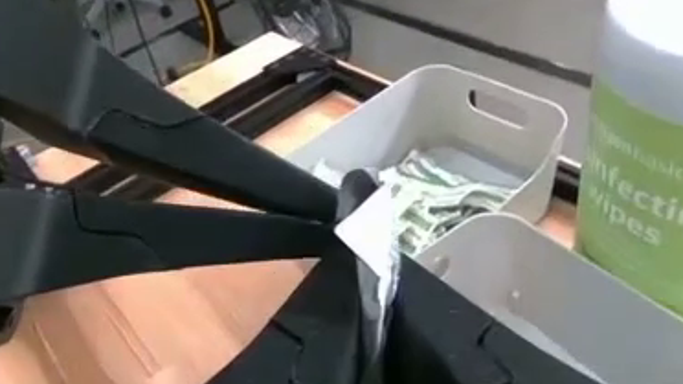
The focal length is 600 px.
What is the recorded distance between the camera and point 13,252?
9.2 centimetres

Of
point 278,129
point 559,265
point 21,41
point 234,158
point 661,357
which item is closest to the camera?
point 21,41

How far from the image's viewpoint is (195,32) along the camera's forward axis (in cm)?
275.8

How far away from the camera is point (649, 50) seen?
23.6 centimetres

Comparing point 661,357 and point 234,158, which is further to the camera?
point 661,357

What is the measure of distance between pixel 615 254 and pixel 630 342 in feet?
0.172

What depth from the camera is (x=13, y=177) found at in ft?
1.820

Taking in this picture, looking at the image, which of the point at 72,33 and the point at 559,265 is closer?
the point at 72,33

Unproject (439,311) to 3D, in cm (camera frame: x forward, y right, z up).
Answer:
(7.9, 1.3, -1.5)

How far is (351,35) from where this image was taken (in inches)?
94.71

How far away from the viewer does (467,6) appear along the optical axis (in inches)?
99.48

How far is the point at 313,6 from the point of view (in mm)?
2078

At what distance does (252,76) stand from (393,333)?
0.624 m

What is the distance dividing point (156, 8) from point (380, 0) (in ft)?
3.724

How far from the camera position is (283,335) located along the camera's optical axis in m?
0.071

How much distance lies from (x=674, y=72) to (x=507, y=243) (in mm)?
156

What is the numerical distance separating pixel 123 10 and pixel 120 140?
126.95 inches

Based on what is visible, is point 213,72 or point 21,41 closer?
point 21,41

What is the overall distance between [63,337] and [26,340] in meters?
0.031

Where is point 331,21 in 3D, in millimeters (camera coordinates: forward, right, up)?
(2173, -39, 632)

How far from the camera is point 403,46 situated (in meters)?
2.350

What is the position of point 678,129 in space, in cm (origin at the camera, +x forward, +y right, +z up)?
(24.0, 13.3, 2.5)

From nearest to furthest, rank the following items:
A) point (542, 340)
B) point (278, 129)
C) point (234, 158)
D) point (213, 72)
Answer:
point (234, 158)
point (542, 340)
point (278, 129)
point (213, 72)
